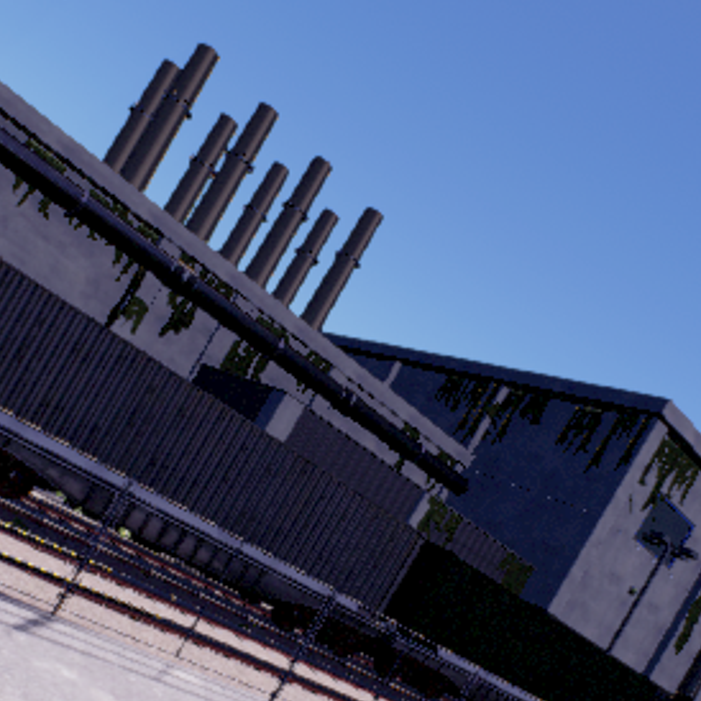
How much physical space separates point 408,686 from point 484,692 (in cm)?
234

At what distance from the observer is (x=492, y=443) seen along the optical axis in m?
44.5

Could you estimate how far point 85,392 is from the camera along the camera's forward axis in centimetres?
1608

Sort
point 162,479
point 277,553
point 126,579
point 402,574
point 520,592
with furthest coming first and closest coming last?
1. point 520,592
2. point 402,574
3. point 277,553
4. point 162,479
5. point 126,579

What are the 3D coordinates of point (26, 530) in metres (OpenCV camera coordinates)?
(-6.04, 3.40, 14.66)

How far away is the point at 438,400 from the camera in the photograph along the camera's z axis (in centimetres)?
4974

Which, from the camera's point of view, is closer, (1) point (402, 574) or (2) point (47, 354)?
(2) point (47, 354)

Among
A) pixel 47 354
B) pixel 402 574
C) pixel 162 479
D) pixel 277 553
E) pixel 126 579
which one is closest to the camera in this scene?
pixel 126 579

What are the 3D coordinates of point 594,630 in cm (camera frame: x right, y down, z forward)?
(1191, 1373, 3834)

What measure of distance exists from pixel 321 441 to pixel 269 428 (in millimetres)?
2385

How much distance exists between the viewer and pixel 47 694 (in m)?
8.16

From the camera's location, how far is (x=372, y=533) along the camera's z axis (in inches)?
798

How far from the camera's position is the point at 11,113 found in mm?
30732

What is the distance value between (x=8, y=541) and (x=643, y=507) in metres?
32.8

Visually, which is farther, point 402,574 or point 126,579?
point 402,574

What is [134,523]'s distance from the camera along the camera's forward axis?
1674cm

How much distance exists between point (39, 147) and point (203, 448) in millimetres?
19365

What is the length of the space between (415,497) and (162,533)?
58.3ft

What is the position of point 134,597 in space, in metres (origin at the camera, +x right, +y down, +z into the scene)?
(-3.95, 4.53, 14.18)

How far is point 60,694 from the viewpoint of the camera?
8.33 m

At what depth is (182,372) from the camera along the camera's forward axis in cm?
3581

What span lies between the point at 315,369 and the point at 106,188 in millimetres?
11629
